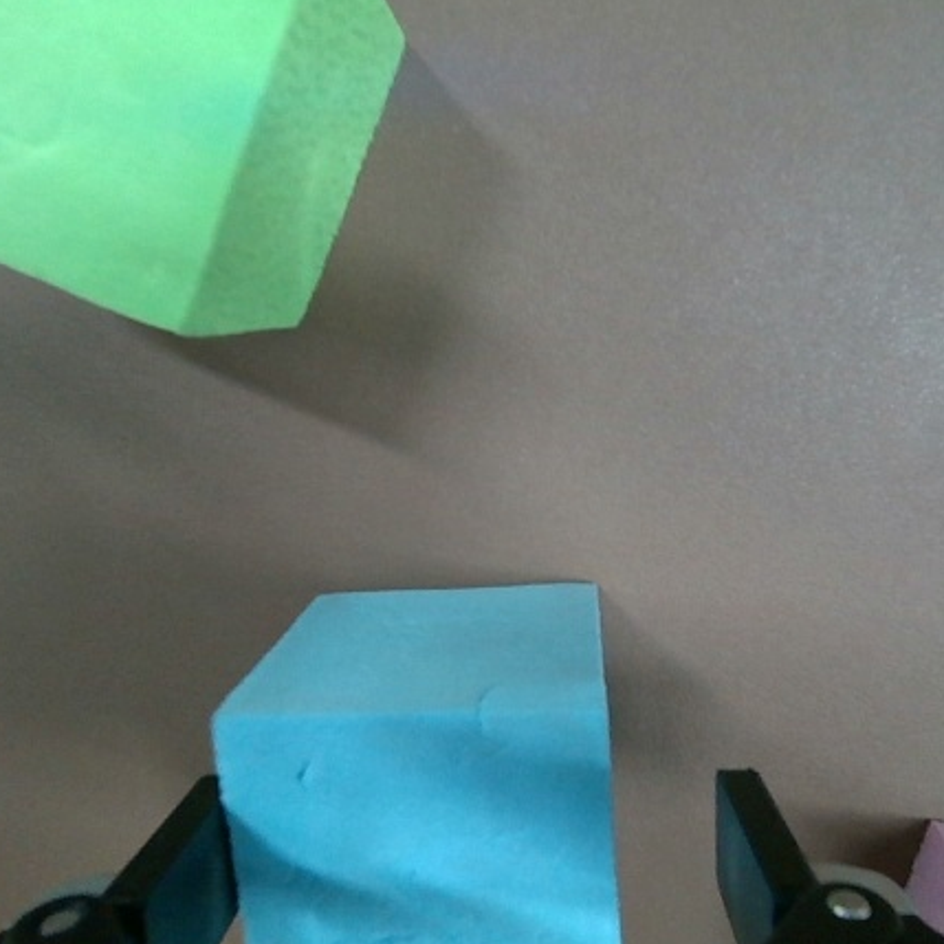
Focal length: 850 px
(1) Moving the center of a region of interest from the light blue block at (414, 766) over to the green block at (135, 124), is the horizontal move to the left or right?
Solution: left
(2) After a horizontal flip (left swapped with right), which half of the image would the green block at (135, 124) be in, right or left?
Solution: right
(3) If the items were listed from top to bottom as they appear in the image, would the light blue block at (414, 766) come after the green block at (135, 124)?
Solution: yes
